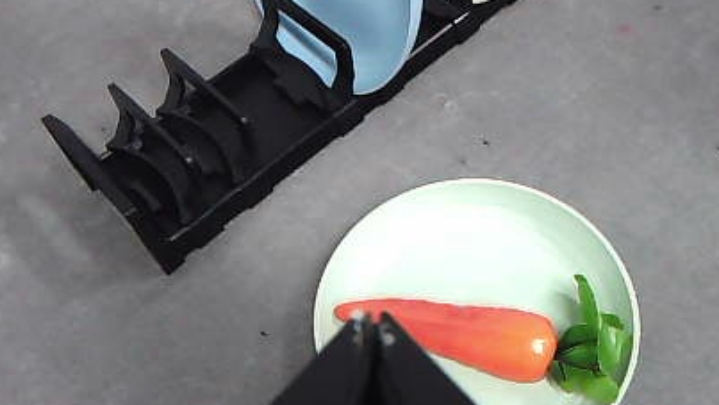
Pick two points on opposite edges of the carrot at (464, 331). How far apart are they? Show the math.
True size ≈ 13.4 cm
Edges: (347, 302), (553, 354)
Size in the image = sqrt((553 - 347)^2 + (354 - 302)^2) = 212 px
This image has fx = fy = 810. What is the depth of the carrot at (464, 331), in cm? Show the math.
Depth = focal length * true size / size in the image = 810 * 13.4 / 212 = 51.2 cm
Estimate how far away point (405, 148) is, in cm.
61.9
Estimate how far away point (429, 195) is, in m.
0.550
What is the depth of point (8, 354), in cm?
55.5
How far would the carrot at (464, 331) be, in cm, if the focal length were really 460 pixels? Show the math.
Depth = focal length * true size / size in the image = 460 * 13.4 / 212 = 29.1 cm
